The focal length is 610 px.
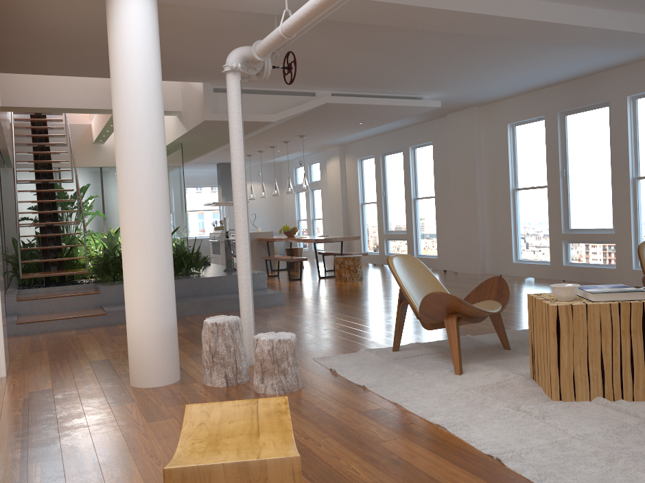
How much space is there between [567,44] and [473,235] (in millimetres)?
4397

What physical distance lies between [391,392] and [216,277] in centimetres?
459

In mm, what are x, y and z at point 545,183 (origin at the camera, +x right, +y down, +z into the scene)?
(3234, -837, 8876)

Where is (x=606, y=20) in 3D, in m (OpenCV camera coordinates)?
(2.58, -2.01, 5.57)

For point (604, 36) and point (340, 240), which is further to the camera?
point (340, 240)

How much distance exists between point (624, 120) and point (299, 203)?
10.3 m

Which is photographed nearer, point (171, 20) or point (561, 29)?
point (171, 20)

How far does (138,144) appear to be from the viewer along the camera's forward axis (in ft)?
12.7

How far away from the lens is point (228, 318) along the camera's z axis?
3.91 meters

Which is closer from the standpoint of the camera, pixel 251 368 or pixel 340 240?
pixel 251 368

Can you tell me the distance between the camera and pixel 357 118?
925 cm

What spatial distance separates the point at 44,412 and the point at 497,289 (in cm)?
308

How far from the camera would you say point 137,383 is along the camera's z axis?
3930mm

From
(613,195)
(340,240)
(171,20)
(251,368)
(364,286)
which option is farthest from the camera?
(340,240)

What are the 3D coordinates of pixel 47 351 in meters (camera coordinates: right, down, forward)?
(-2.41, 0.96, 5.31)

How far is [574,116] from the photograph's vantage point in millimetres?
8280

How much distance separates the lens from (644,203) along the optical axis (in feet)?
24.4

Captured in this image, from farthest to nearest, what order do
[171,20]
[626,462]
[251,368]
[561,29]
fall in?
[561,29] > [171,20] > [251,368] > [626,462]

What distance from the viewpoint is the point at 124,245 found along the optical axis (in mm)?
3925

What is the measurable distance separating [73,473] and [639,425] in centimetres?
251

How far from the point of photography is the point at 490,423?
2.93 meters

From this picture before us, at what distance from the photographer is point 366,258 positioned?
13507 mm

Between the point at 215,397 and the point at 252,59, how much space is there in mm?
2379
